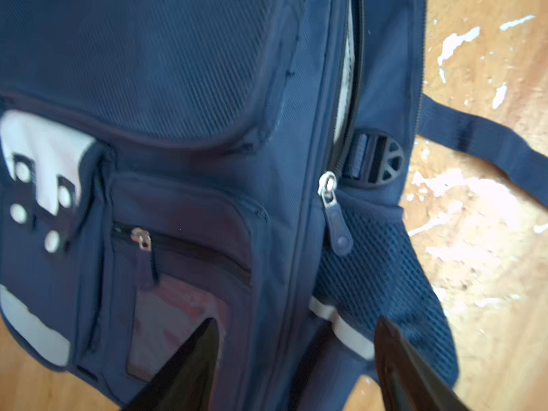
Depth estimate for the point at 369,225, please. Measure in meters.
Around 0.125m.
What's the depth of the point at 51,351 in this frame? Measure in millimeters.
The camera is 207mm from the point at 51,351.
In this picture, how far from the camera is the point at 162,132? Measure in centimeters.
The depth is 11.2cm.
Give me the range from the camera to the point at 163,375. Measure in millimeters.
Roughly 69mm from the viewpoint.
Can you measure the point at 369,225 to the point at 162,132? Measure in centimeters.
Roughly 11.4cm in a straight line.
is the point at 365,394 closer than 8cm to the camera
no
